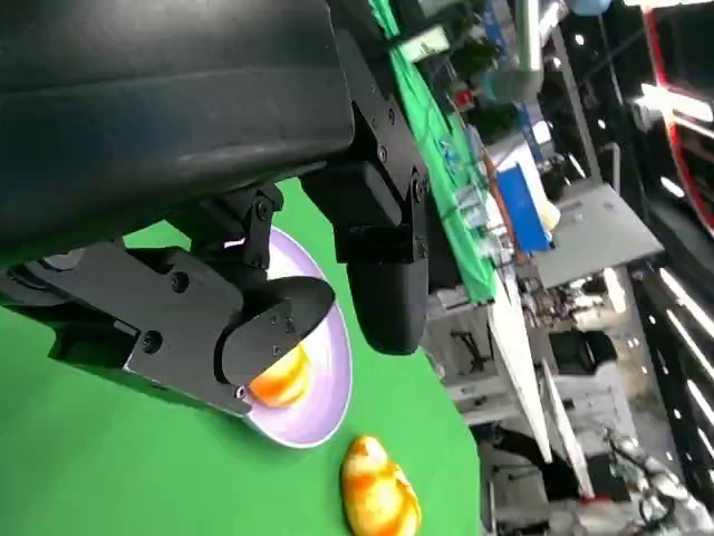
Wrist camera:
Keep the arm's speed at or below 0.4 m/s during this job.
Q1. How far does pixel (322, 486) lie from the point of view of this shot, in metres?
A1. It's 0.384 m away.

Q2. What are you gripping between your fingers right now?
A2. I don't appear to be gripping anything, as my fingers are apart with nothing visible between them.

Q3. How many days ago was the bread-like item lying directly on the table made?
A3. I can't tell from the photo when it was made.

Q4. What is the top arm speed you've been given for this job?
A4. 0.4 m/s

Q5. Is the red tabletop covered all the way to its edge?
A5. The tabletop isn't red; it's green.

